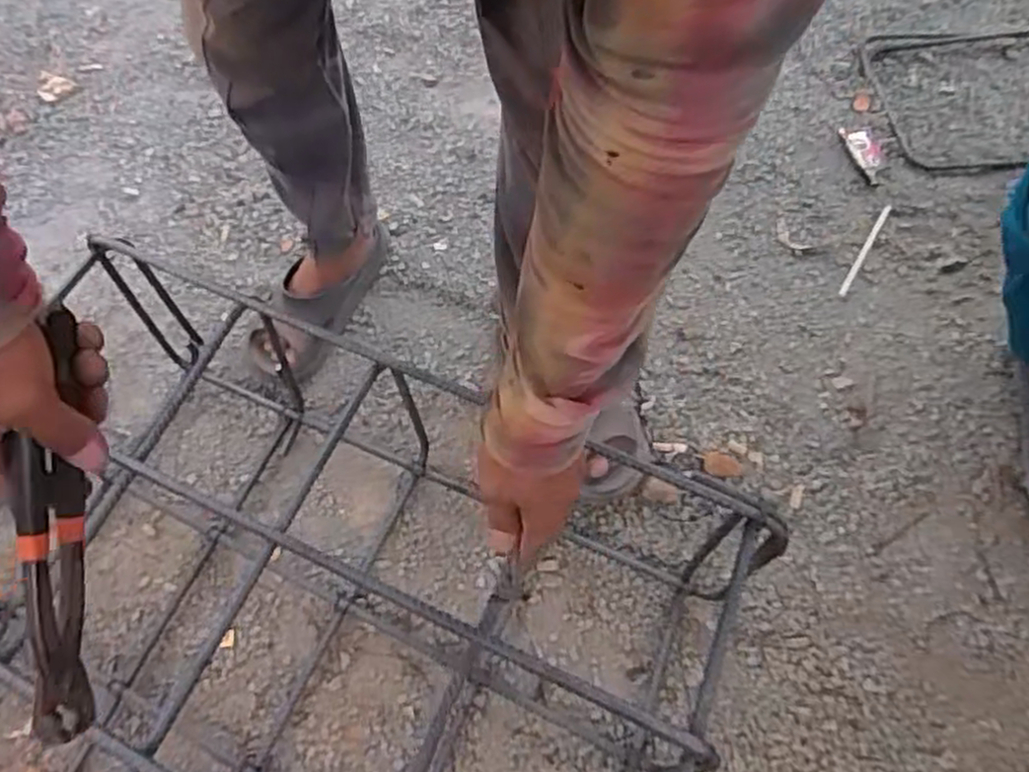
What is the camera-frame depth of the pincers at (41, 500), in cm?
38.7
